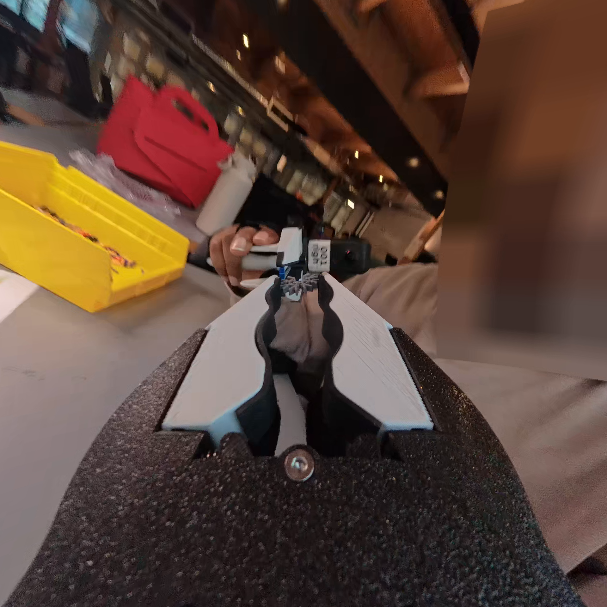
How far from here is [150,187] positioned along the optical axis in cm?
85.5

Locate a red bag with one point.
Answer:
[164,148]

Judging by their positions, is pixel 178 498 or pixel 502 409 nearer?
pixel 178 498

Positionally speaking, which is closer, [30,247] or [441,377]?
[441,377]

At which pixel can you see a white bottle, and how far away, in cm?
[226,200], 73.6 cm

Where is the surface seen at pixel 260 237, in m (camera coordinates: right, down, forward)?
(-0.044, -0.068, 0.263)

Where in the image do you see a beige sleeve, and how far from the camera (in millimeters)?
[537, 436], 248 millimeters

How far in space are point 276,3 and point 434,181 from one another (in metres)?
3.479

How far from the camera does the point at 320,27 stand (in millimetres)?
3061

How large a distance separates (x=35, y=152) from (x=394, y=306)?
26.23 inches

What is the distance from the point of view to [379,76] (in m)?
3.409

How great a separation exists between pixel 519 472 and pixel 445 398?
0.273m

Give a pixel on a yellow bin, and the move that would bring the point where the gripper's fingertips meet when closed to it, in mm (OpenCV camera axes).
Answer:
(65, 262), offset (-302, -37, 171)

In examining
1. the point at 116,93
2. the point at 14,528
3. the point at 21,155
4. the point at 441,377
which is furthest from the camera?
the point at 116,93

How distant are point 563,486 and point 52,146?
109.4cm

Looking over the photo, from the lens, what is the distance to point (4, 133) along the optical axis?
52.6 cm

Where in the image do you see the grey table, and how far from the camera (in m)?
[82,361], 0.290 m

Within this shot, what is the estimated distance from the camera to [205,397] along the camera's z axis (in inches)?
2.75

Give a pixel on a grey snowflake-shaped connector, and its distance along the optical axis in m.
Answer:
(295, 286), 0.146 m

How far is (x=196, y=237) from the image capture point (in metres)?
0.685

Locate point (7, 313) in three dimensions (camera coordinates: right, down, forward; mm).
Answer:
(-333, 12, 287)

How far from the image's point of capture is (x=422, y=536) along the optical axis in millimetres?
43

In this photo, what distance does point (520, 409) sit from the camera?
265 millimetres
